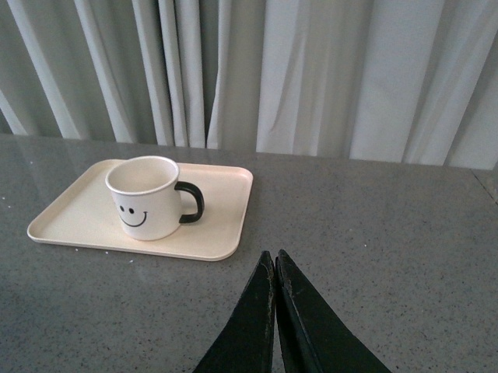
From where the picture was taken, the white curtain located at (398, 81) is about 51.0 cm away.
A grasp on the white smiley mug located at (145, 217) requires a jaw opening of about 9.7 cm.
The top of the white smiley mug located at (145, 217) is 9.1 cm above the tabletop.
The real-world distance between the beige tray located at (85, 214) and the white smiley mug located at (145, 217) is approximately 14.8 cm.
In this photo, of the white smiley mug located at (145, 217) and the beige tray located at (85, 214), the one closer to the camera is the white smiley mug.
